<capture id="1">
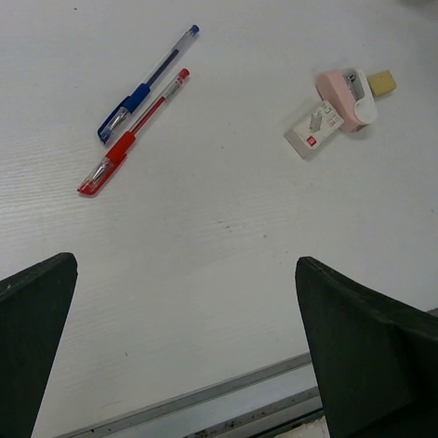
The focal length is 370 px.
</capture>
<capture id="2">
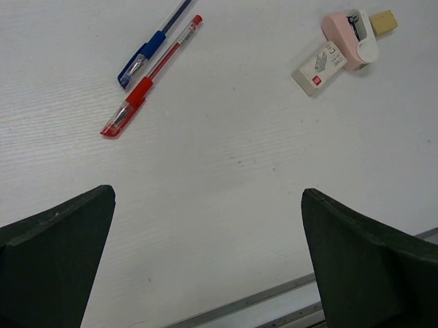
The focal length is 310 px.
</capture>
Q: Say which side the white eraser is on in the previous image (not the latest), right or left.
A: Right
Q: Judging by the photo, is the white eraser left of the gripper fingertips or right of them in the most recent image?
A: Right
